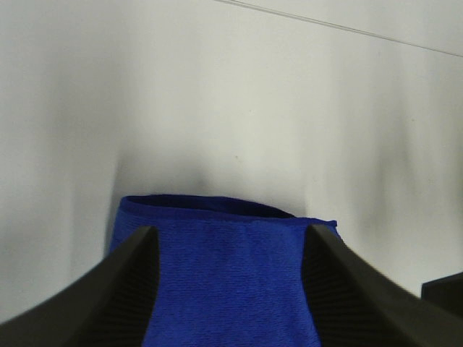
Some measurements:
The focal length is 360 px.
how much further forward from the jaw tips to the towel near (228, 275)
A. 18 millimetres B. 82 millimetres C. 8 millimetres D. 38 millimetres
B
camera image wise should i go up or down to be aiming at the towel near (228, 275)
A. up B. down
B
